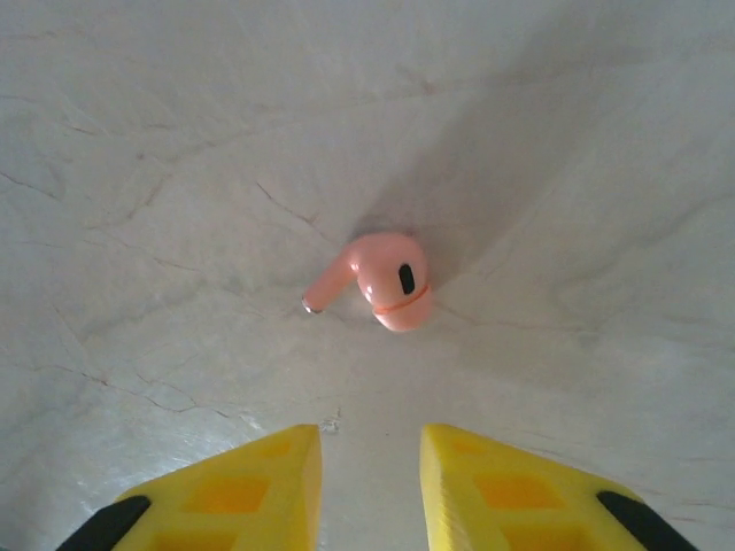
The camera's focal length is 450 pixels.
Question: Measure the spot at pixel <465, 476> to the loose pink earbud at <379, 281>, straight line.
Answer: That's roughly 43 millimeters.

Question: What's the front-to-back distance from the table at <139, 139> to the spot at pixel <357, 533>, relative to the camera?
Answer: That's about 31 millimeters.

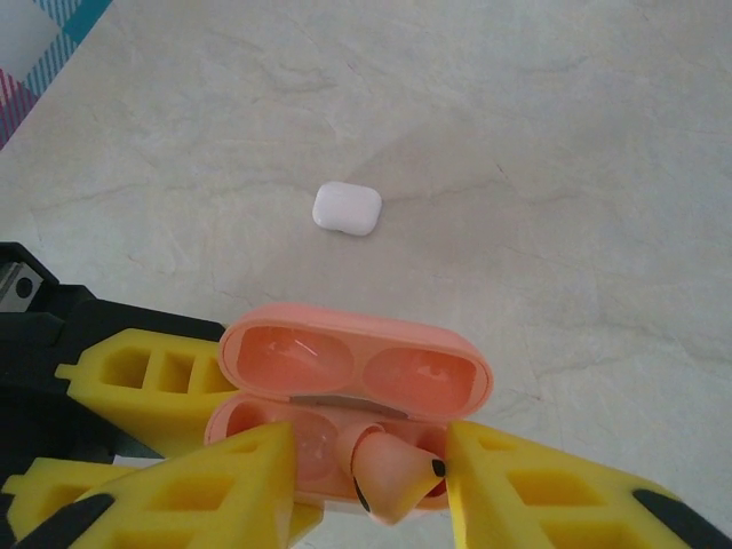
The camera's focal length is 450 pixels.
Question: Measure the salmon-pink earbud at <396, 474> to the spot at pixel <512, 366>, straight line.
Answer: That's roughly 296 millimeters.

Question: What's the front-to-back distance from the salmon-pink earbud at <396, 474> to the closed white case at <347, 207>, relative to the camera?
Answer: That's about 312 millimeters.

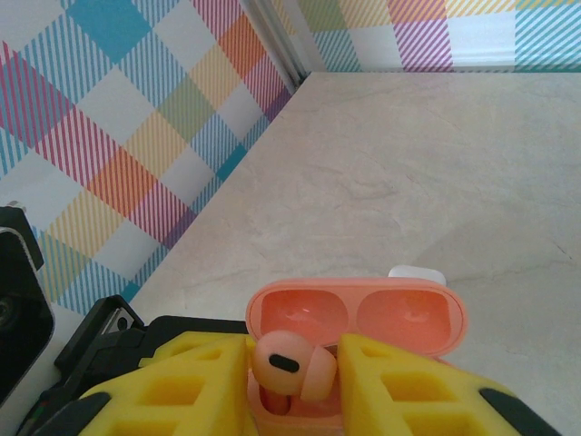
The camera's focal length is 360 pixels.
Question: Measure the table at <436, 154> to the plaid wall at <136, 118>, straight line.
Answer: That's roughly 468 millimeters.

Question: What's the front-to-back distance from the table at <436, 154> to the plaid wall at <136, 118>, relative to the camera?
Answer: That's about 106 millimeters.

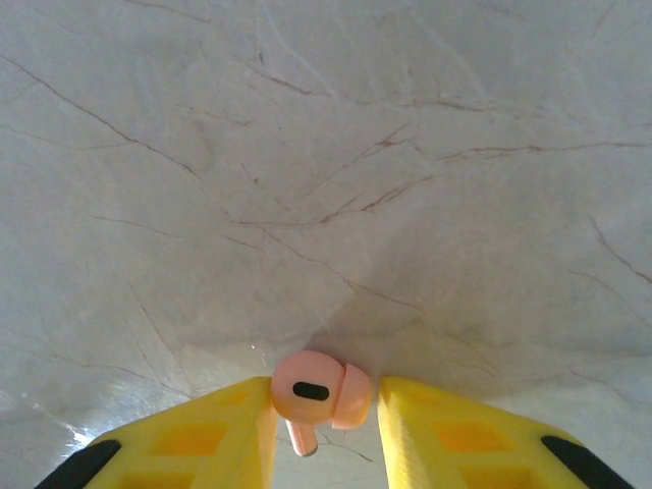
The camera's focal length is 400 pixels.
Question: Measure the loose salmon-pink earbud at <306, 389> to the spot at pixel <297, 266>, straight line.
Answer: That's roughly 26 millimeters.

